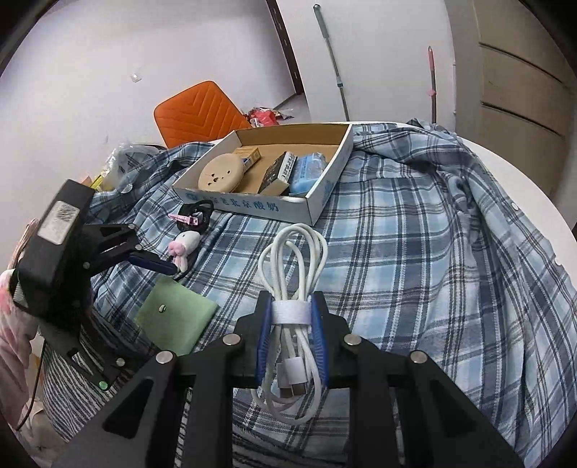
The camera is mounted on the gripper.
Q1. distance camera the spot at (386, 227)
I need it in cm.
A1. Roughly 21.0 centimeters.

Q2. How far from the spot at (386, 227) is the spot at (164, 241), in cm?
A2. Just about 29.7 centimeters.

Q3. Is the spot at (438, 200) further away from the camera than the spot at (124, 180)? Return a boolean.
A3. False

